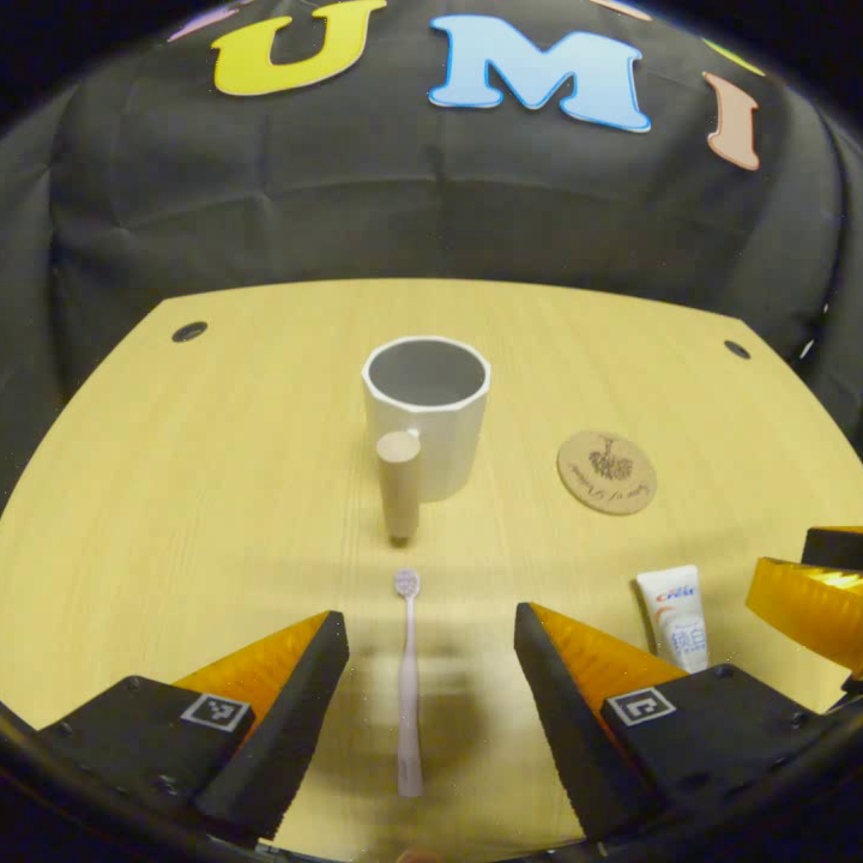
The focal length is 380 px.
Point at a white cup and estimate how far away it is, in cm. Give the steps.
Pixel: (427, 414)
Endpoints: (372, 418), (482, 418)
Size in the image = 482 - 372 = 110 px
Actual size ~ 6.6 cm
Depth = focal length * actual size / size in the image = 380 * 6.6 / 110 = 22.8 cm
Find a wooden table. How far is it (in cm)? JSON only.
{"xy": [225, 480], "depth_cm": 29.4}
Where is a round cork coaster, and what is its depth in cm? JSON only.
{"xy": [607, 472], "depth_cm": 30.4}
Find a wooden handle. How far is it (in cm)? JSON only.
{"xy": [399, 482], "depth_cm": 19.8}
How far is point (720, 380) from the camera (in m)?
0.402
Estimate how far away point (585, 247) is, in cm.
56.7
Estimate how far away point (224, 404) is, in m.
0.367
